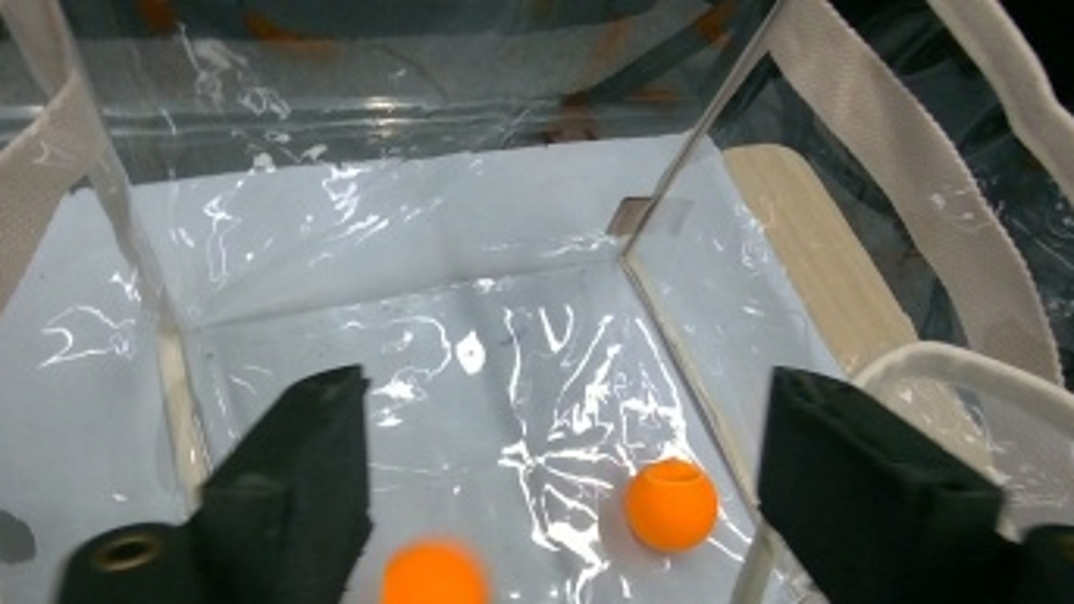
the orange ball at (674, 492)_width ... 1.5 inches.
